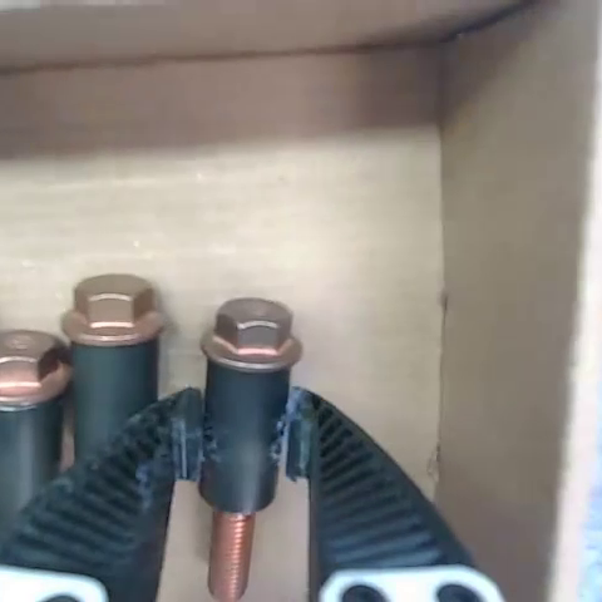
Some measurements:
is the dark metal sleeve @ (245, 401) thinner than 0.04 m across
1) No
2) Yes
2) Yes
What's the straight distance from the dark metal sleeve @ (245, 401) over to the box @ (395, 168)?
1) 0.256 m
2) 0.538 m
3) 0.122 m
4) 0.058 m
4) 0.058 m
